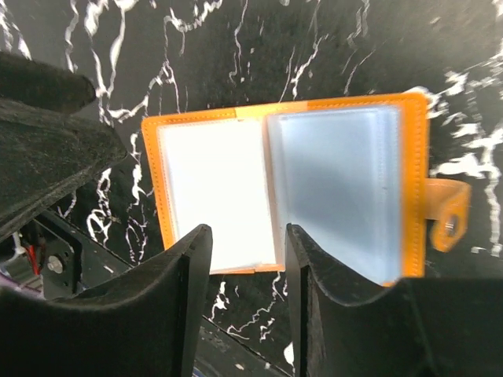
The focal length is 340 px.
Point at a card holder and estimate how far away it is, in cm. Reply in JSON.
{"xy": [229, 181], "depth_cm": 19.9}
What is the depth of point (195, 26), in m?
0.200
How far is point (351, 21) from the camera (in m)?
0.162
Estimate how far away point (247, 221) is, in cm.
20.6
